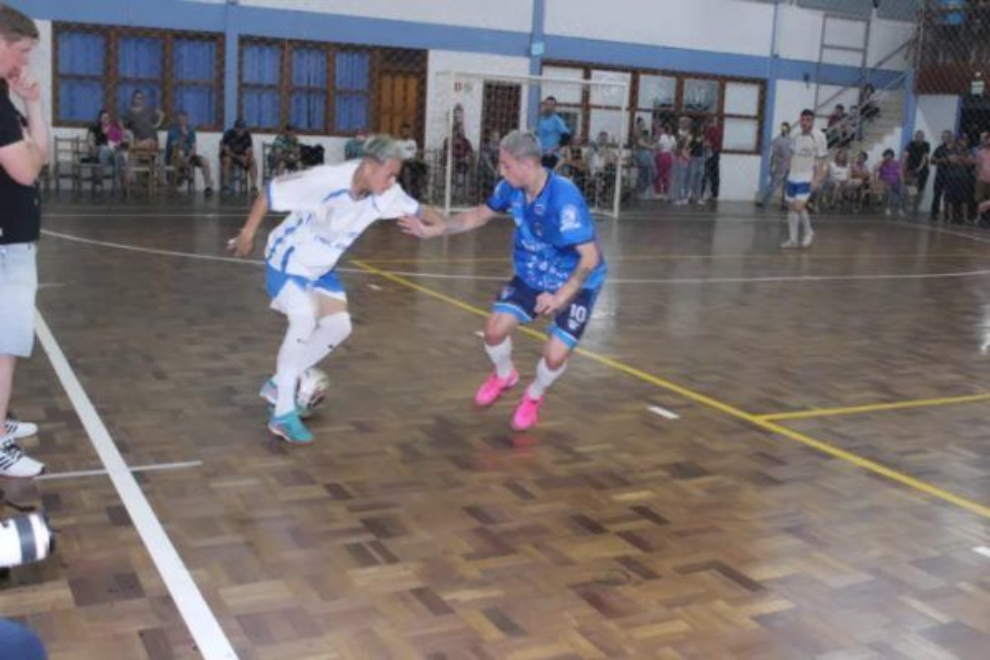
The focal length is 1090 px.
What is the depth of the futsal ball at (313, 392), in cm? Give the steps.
Edges: (319, 368), (303, 417)
Actual span ≈ 26.6 cm
Span in pixels = √((319 - 303)² + (417 - 368)²) = 52 px
Distance = focal length · actual span / span in pixels = 1090 · 26.6 / 52 = 557.6 cm
